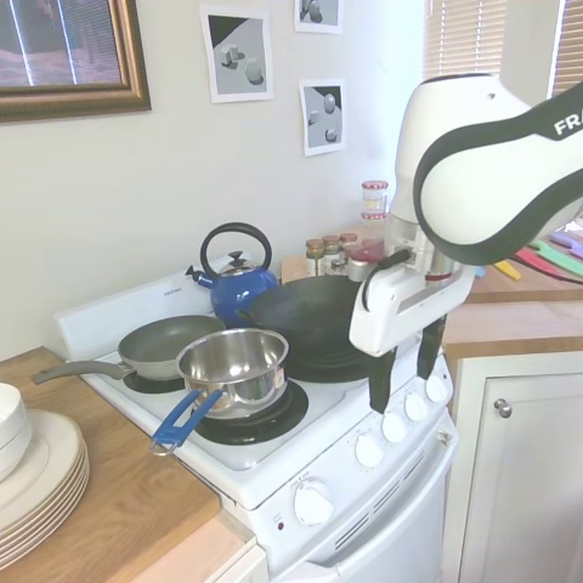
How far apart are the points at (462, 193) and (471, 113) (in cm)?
12.6
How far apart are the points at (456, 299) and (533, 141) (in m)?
0.284
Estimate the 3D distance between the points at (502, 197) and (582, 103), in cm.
6.7
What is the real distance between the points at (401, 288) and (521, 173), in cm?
17.6
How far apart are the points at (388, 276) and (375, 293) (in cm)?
2.2
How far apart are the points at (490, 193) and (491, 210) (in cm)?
1.1
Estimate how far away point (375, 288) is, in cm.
45.7
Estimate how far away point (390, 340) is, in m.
0.484
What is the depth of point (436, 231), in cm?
35.6
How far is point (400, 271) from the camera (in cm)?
47.3
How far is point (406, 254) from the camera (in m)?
0.475
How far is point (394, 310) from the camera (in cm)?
46.9
